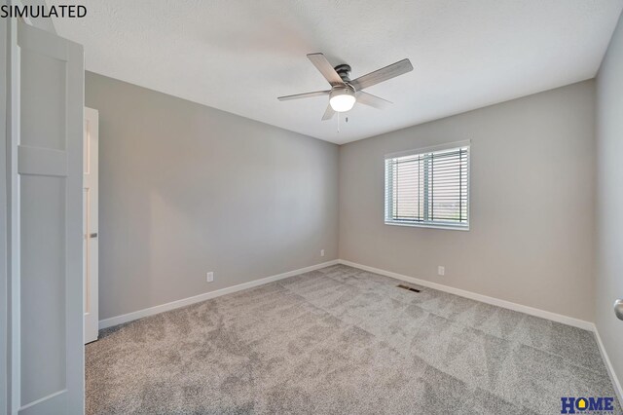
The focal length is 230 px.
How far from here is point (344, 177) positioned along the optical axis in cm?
465

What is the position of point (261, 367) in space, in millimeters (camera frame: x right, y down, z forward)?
(-377, 1205, 1742)

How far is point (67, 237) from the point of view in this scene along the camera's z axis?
3.20ft

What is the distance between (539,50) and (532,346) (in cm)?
246

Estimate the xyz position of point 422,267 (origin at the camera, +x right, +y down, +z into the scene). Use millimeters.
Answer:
(1672, 898, 3473)

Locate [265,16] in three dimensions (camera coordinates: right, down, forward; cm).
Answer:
(-31, -127, 153)

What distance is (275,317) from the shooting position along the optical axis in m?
2.51

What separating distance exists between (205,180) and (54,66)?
6.58 feet

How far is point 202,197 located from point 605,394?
3805 mm

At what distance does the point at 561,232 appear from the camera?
2400 mm

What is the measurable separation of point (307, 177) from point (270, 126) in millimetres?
1081

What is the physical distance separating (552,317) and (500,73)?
2535mm

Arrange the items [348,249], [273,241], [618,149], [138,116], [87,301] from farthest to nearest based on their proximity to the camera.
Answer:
[348,249]
[273,241]
[138,116]
[87,301]
[618,149]

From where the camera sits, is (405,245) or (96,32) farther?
(405,245)

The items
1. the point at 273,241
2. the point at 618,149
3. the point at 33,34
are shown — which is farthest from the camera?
the point at 273,241

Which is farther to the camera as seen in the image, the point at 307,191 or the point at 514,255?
the point at 307,191

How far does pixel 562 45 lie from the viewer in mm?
1770

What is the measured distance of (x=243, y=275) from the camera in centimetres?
331

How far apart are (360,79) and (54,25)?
2228mm

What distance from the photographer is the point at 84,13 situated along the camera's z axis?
1.52 metres

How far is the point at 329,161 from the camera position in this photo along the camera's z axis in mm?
4551

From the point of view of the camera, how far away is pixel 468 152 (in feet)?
9.95

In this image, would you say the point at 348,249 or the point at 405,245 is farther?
the point at 348,249
